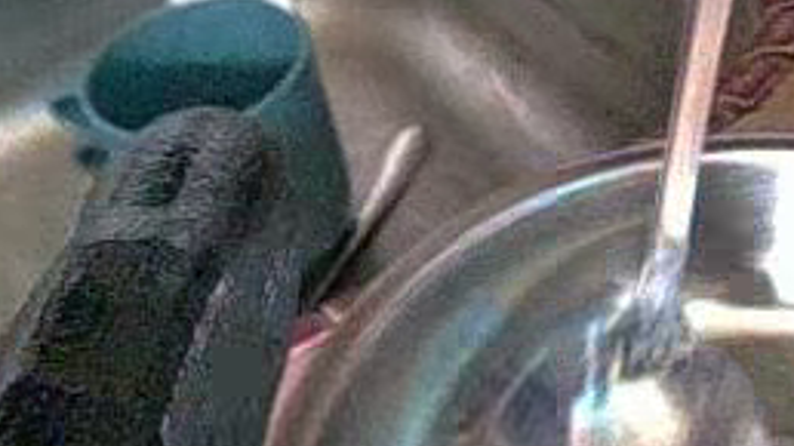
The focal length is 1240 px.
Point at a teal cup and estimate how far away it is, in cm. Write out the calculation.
Pixel: (235, 53)
Edge pixels: (106, 48), (343, 158)
Size in the image = √((343 - 106)² + (158 - 48)²) = 261 px
Real size ≈ 9.4 cm
Depth = focal length · real size / size in the image = 1240 · 9.4 / 261 = 44.7 cm
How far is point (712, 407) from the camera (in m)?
0.205
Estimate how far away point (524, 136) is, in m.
0.488
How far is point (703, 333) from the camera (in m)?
0.224
